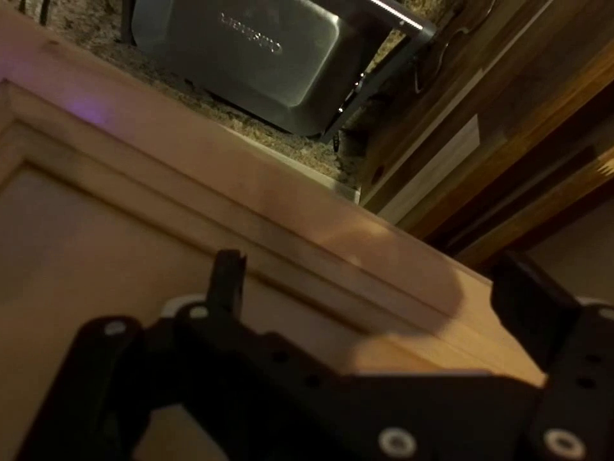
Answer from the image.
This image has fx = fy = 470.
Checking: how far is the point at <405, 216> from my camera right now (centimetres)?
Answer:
50 cm.
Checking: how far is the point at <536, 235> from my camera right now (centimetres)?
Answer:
52 cm.
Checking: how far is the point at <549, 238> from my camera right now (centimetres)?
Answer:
51 cm.
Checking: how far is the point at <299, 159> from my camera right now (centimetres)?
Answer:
73 cm.
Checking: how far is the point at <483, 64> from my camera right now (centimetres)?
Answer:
48 cm.
